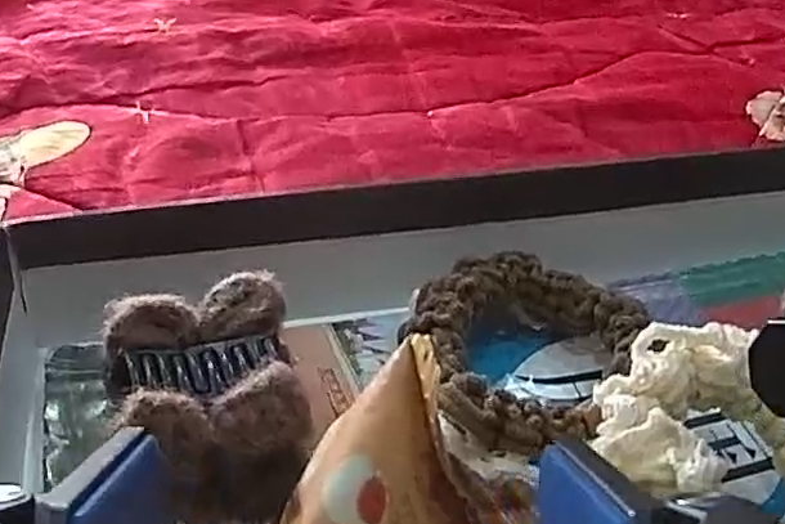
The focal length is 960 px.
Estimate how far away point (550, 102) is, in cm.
39.7
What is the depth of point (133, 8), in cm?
49.7
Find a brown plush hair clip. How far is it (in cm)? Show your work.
Position in the image: (202, 379)
Endpoints: (122, 425), (299, 387)
Size in the image = √((299 - 122)² + (425 - 387)²) = 181 px
True size ≈ 3.7 cm
Distance from the camera = focal length × true size / size in the image = 960 × 3.7 / 181 = 19.6 cm
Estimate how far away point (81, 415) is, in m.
0.22
